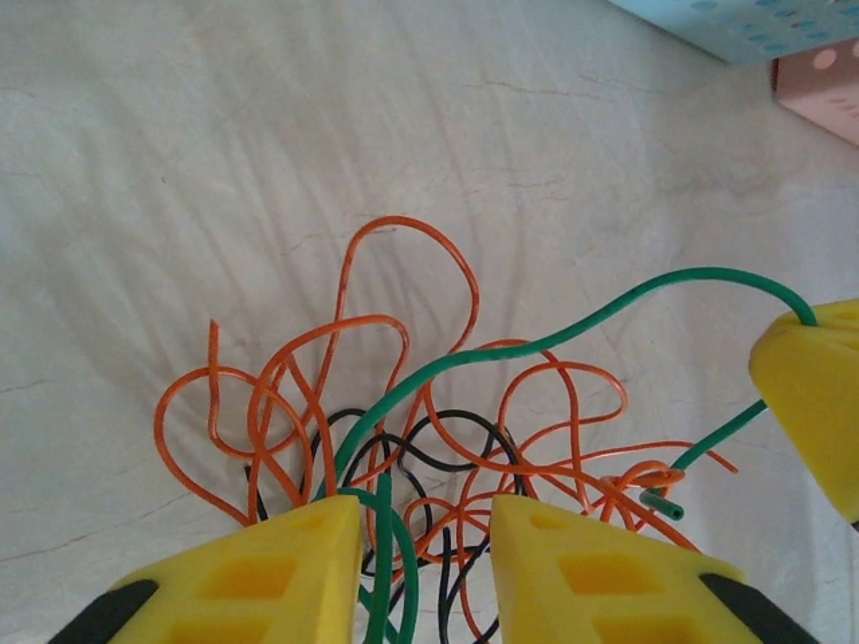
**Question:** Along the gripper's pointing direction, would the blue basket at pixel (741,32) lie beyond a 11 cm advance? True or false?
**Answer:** True.

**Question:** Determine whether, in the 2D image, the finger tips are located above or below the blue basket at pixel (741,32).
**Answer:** The finger tips appear below the blue basket at pixel (741,32) in the 2D image.

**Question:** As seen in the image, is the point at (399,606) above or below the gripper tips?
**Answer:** The point at (399,606) appears below the gripper tips in the image.

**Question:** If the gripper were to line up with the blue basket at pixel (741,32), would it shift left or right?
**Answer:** I'm going with right.

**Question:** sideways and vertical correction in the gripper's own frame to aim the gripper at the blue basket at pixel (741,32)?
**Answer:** Go 12.8 cm right and 8.6 cm up.

